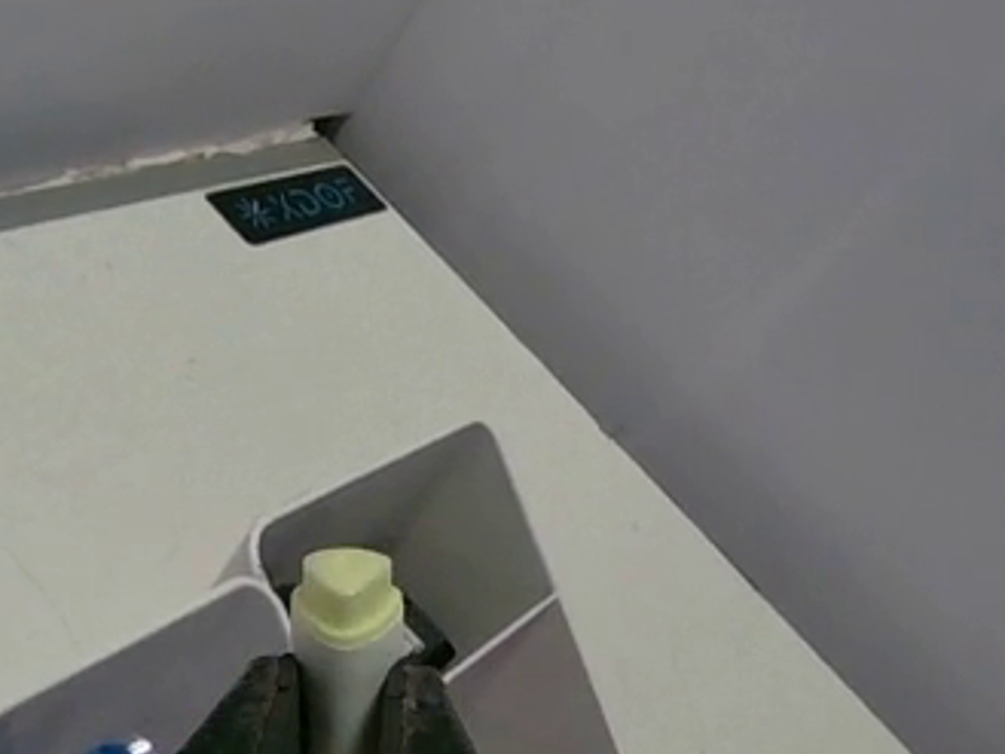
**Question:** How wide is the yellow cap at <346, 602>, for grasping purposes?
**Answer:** 12mm

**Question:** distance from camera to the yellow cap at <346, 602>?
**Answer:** 137mm

